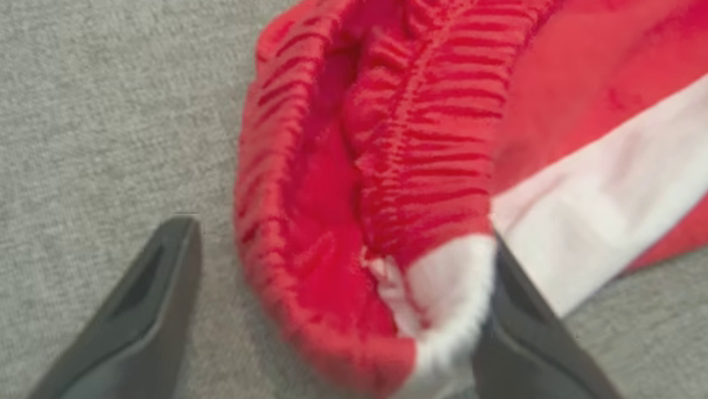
**Question:** By what amount is the spot at pixel (x=588, y=1) deeper than the spot at pixel (x=201, y=267)? Answer in a sentence.
**Answer:** The spot at pixel (x=588, y=1) is 0.028 m farther back.

**Question:** camera to the spot at pixel (x=540, y=395) longer than camera to the spot at pixel (x=558, y=25)?
**Answer:** Nope

**Question:** Not the pixel distance, the real one: how far is the spot at pixel (x=540, y=395) from the spot at pixel (x=618, y=0)? Tell me briefly.
**Answer:** Approximately 0.086 m.

**Question:** How far into the scene is the spot at pixel (x=618, y=0), counting from the camera? Answer in a sentence.
**Answer:** It's about 0.126 m away.

**Question:** Estimate depth: the spot at pixel (x=199, y=87). Answer in a sentence.
**Answer:** It's 0.120 m away.

